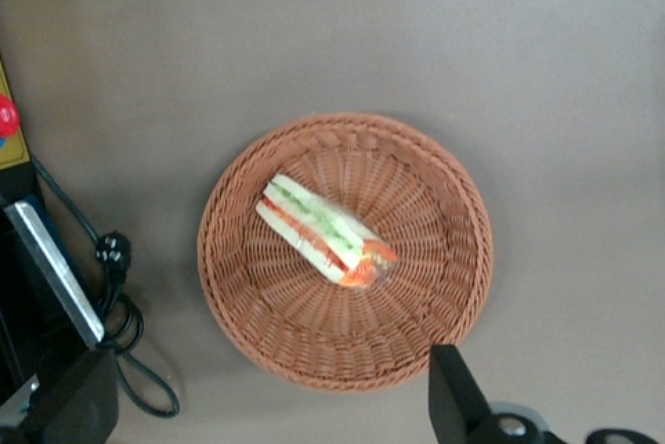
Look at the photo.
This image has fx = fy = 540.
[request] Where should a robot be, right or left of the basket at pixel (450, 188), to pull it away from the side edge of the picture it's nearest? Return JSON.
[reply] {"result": "left"}
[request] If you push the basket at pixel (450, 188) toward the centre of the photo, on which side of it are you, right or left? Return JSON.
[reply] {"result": "right"}
